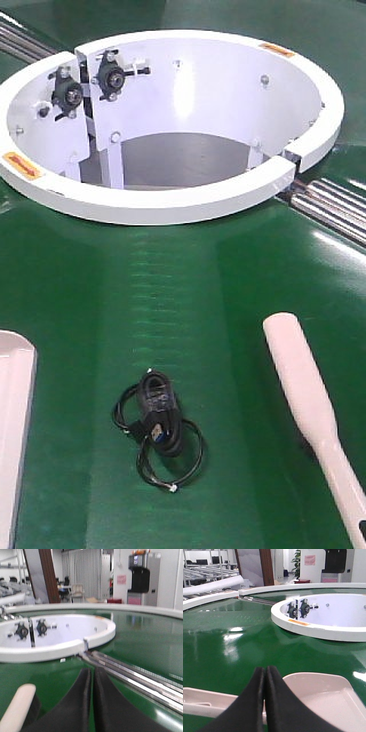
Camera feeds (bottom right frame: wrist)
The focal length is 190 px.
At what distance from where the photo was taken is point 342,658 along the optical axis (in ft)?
1.60

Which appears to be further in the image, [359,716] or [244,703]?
[359,716]

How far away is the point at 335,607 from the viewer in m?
1.10

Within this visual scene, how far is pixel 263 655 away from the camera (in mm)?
510

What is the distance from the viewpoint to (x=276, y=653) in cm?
52.0

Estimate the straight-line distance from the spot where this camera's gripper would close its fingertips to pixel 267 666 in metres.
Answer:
0.34

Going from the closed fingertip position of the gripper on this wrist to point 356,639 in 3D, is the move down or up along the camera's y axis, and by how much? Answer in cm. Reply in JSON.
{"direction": "up", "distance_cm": 2.9}

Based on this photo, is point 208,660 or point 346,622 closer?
point 208,660

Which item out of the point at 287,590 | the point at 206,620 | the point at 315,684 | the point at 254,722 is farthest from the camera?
the point at 287,590

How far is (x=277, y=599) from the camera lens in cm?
124.9

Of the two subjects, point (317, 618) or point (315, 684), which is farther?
point (317, 618)

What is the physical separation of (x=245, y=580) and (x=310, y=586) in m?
0.69

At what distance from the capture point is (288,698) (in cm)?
8.0

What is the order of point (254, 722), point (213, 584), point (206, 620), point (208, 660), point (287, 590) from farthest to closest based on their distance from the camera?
point (213, 584) > point (287, 590) > point (206, 620) > point (208, 660) > point (254, 722)

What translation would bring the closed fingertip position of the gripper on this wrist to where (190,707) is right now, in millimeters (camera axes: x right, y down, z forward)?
(-97, 57, 110)

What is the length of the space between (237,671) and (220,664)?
61 millimetres

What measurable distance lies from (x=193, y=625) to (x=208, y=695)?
1.867 feet

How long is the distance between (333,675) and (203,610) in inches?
32.89

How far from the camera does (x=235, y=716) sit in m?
0.07

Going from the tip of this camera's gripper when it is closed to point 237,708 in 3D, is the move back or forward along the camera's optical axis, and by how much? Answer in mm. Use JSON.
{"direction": "back", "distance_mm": 49}

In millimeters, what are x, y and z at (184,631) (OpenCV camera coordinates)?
(-339, -34, 695)

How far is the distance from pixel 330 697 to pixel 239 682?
0.18 metres

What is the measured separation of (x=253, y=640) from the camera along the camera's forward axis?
0.60 m

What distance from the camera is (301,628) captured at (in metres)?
0.62

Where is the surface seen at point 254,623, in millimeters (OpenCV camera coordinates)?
(-83, -71, 767)

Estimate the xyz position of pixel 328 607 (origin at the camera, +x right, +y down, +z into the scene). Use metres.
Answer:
(0.309, -0.191, 1.101)

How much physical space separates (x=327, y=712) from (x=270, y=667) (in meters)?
0.26
